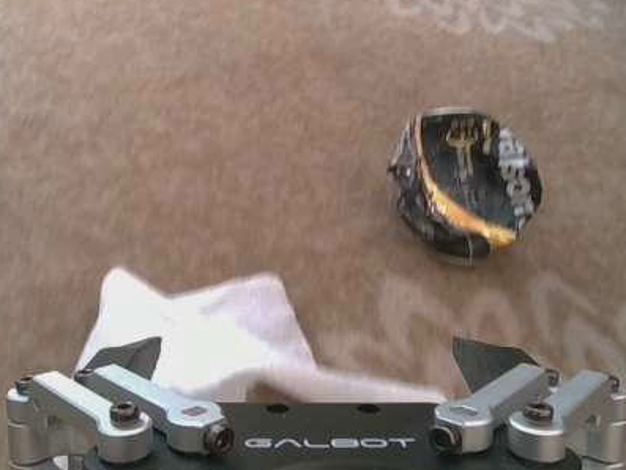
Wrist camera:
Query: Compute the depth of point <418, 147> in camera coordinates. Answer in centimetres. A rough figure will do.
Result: ~38 centimeters
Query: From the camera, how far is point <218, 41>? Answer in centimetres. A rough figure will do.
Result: ~49 centimeters
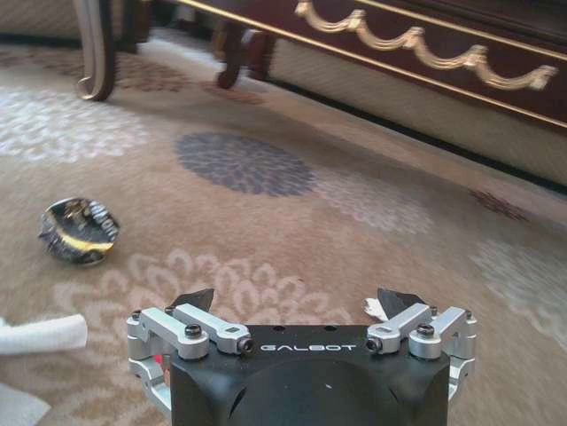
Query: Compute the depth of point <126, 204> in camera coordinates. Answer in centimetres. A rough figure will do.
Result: ~59 centimeters
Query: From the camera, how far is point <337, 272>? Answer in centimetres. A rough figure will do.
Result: ~58 centimeters
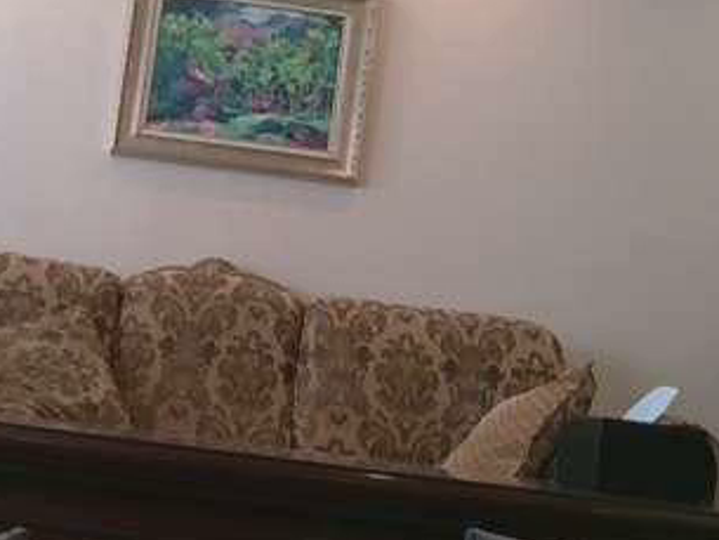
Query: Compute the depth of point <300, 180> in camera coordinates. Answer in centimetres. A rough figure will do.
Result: ~298 centimeters
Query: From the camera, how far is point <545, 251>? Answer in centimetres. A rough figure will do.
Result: ~308 centimeters
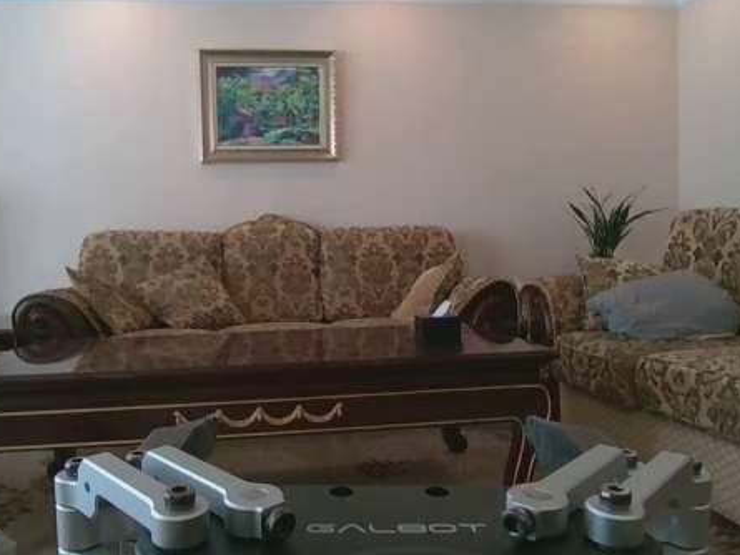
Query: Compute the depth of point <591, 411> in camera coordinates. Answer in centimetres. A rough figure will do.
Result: ~241 centimeters
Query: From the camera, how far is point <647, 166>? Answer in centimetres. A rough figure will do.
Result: ~411 centimeters
